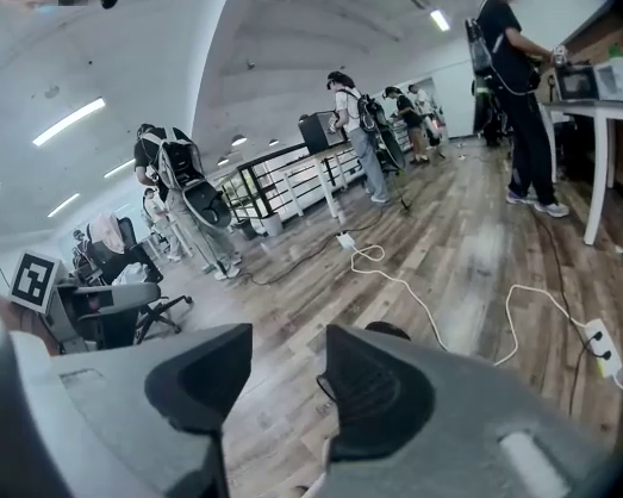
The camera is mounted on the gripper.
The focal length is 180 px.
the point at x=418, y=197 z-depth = 1.78 m
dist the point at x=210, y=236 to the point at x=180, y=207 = 0.38 m
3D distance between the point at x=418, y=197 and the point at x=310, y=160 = 1.24 m
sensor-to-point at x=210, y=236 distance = 1.48 m
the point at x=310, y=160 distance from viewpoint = 1.81 m
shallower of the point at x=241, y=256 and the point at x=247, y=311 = the point at x=247, y=311
